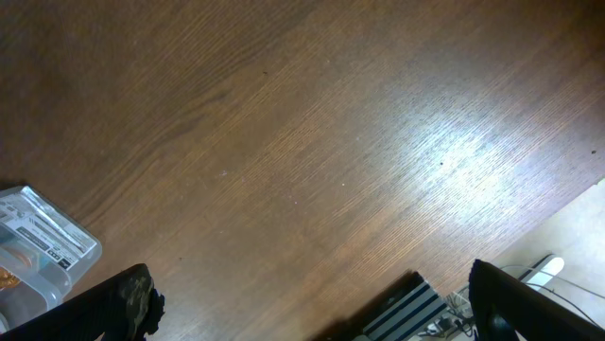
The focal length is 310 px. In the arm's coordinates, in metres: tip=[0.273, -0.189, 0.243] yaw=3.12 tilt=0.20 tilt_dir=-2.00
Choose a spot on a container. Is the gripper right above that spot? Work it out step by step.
Container: at (51, 250)
Going straight down, the gripper lands at: (282, 145)
Gap right in the image ≈ -0.224 m
Gap up in the image ≈ -0.092 m
Image right, in the arm's axes = (cos(yaw), sin(yaw)) = (cos(3.12), sin(3.12)) = (-1.000, 0.022)
Image up, in the arm's axes = (-sin(yaw), cos(yaw)) = (-0.022, -1.000)
Move = gap right × image right + gap up × image up = -0.224 × (-1.000, 0.022) + (-0.092) × (-0.022, -1.000) = (0.226, 0.087) m
Goal = tip + move = (0.273, -0.189) + (0.226, 0.087) = (0.499, -0.102) m
Distance to move = √(0.226² + 0.087²) = 0.242 m
Lined up (within 0.02 m)? 0.242 ≥ 0.02, so no
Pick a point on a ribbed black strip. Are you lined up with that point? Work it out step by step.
Ribbed black strip: at (421, 292)
Going straight down, the gripper lands at: (282, 145)
Gap right in the image ≈ 0.176 m
Gap up in the image ≈ -0.189 m
Image right, in the arm's axes = (cos(yaw), sin(yaw)) = (cos(3.12), sin(3.12)) = (-1.000, 0.022)
Image up, in the arm's axes = (-sin(yaw), cos(yaw)) = (-0.022, -1.000)
Move = gap right × image right + gap up × image up = 0.176 × (-1.000, 0.022) + (-0.189) × (-0.022, -1.000) = (-0.172, 0.193) m
Goal = tip + move = (0.273, -0.189) + (-0.172, 0.193) = (0.101, 0.004) m
Distance to move = √((-0.172)² + 0.193²) = 0.259 m
Lined up (within 0.02 m)? 0.259 ≥ 0.02, so no
